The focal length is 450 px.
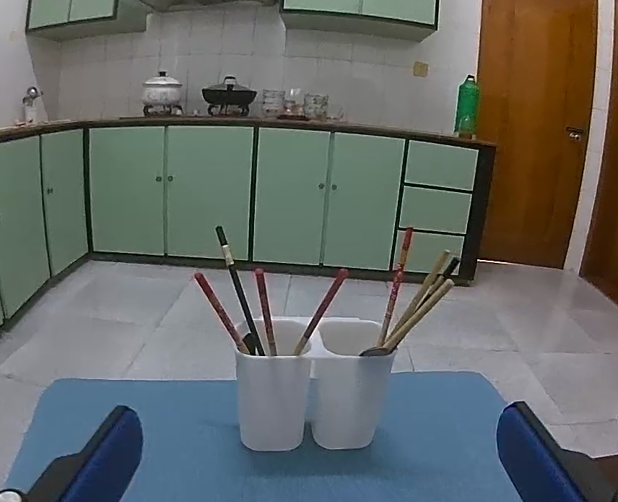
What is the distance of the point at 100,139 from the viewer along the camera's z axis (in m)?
2.092

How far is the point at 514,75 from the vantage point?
240.6 centimetres

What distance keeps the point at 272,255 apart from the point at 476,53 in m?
1.726

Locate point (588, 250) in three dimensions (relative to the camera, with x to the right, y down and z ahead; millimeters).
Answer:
(1894, -32, 2586)

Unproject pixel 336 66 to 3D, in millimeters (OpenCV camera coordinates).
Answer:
(154, -1088, 2453)

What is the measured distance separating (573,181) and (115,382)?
117.95 inches

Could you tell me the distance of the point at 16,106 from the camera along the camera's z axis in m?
2.067

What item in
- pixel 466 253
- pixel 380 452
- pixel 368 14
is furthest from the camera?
pixel 466 253

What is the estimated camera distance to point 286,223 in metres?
2.212

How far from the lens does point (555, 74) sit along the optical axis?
2.382 meters

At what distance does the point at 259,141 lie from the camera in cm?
208.4

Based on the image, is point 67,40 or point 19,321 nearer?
point 19,321

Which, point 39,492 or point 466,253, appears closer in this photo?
point 39,492

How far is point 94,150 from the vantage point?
6.928 feet

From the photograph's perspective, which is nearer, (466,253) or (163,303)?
(163,303)

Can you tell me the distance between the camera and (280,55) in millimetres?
2440

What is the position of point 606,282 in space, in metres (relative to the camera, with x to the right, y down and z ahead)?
(1.973, 0.181, 2.454)

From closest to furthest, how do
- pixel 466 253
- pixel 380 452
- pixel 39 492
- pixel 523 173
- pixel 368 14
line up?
pixel 39 492
pixel 380 452
pixel 368 14
pixel 466 253
pixel 523 173

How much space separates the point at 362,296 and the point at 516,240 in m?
1.356

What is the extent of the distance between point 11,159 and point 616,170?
335.4 cm

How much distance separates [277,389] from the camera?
1.249 feet

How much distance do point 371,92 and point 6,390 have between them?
2.353 metres

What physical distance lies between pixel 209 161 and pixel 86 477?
2148 mm
